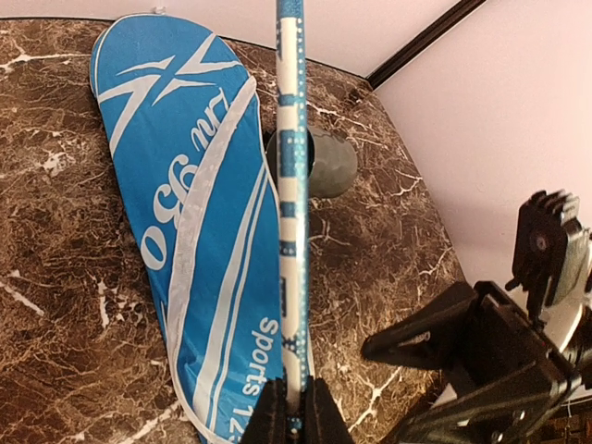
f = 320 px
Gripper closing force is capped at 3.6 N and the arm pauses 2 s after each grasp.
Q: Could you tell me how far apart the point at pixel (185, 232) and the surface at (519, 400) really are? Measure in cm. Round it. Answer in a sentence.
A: Measured point to point, the point at pixel (185, 232) and the surface at (519, 400) are 24 cm apart.
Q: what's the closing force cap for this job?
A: 3.6 N
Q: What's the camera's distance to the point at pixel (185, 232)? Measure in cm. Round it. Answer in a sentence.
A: The image puts the point at pixel (185, 232) at a depth of 24 cm.
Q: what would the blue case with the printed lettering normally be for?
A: Carrying and protecting sports gear
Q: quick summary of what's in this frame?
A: A blue and white sports cover and a grey cylinder sit on a brown marbled surface, with a blue and white shaft across the view and black gripper-like hardware at the right.
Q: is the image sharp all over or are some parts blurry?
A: It's a bit soft overall, and the black hardware on the right looks blurry.
